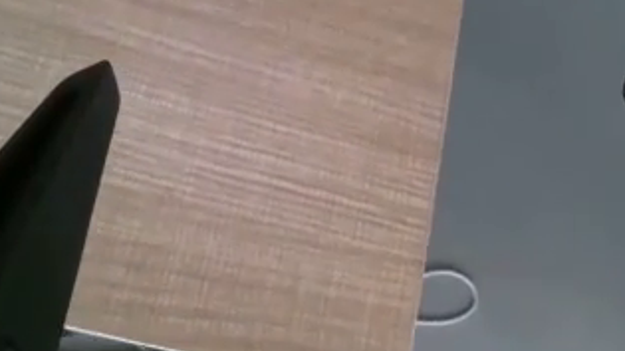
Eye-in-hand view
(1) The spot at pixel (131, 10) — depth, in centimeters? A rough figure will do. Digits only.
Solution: 29
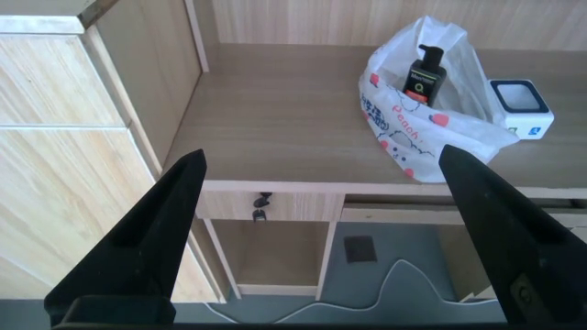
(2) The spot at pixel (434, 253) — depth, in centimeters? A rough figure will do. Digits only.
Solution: 108
